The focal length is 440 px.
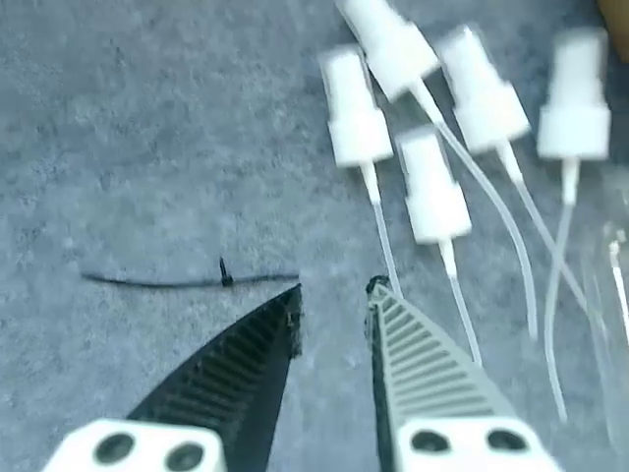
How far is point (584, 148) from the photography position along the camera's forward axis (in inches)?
6.20

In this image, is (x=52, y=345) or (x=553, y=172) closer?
(x=553, y=172)

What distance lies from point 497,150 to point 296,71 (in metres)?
0.087

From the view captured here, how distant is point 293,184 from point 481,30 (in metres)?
0.095

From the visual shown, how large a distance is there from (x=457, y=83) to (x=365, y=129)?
0.038 meters

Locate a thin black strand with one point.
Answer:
(226, 281)

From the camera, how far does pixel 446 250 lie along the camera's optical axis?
0.180 meters

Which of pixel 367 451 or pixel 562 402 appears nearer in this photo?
pixel 562 402

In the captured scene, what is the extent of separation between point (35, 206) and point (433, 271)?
192mm

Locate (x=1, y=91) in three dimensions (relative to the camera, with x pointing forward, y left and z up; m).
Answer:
(0.206, 0.146, 0.067)

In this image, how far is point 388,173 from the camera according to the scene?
0.189 meters

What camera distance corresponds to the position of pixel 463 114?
0.169 metres

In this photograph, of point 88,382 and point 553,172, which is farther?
point 88,382

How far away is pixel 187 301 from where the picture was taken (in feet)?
0.713

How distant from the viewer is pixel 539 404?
20.3 centimetres

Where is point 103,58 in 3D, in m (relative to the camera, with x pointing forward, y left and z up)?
(0.195, 0.092, 0.077)

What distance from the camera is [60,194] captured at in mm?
214

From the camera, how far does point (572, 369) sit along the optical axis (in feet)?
0.647
